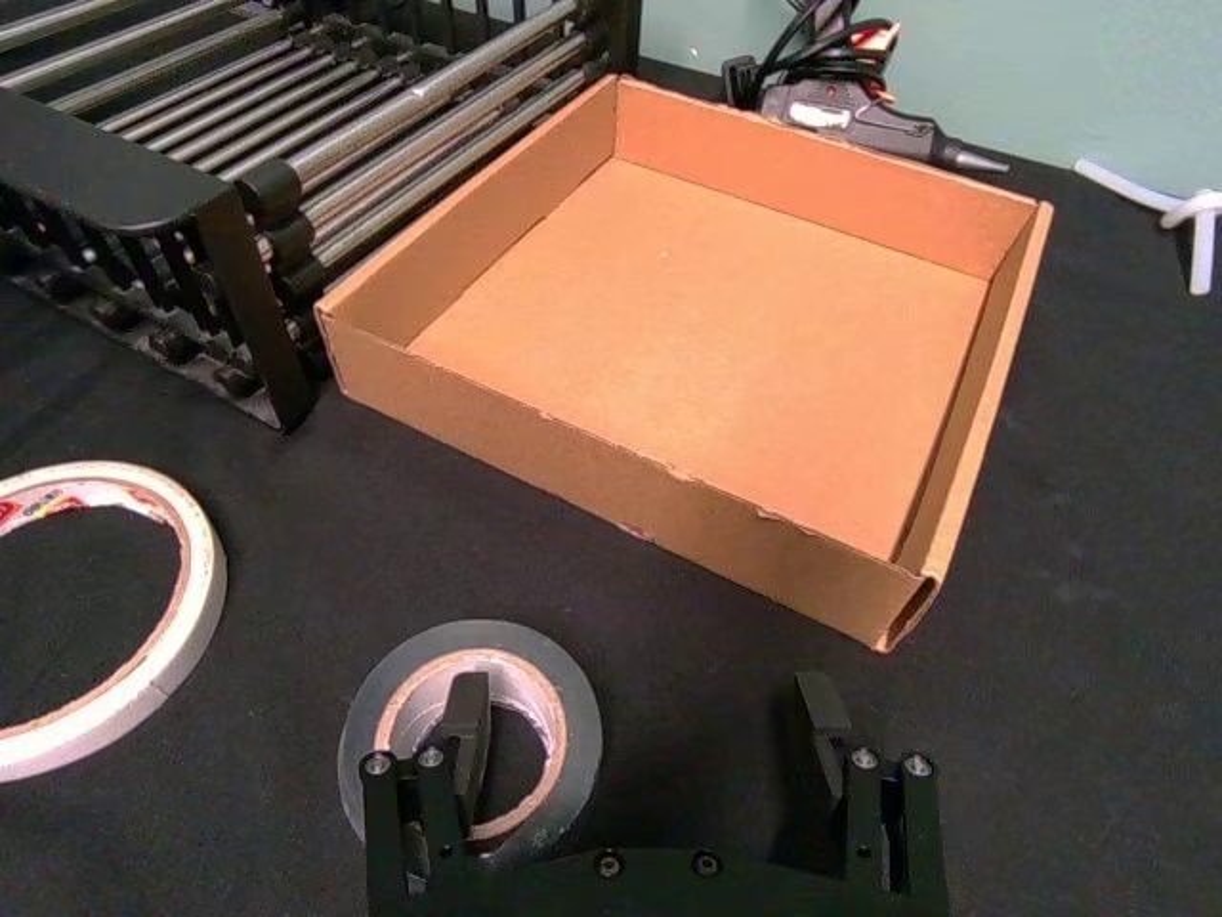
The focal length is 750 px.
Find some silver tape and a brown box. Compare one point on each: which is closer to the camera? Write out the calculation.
Silver tape: pixel (411, 681), depth ≈ 18.9 cm
Brown box: pixel (611, 480), depth ≈ 22.0 cm
Depths: 18.9 < 22.0
Closer: silver tape
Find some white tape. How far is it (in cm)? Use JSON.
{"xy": [184, 575], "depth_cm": 20.5}
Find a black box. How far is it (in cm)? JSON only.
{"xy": [231, 213], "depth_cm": 19.5}
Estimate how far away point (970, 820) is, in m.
0.18
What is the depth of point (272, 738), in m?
0.19
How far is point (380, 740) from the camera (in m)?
0.18
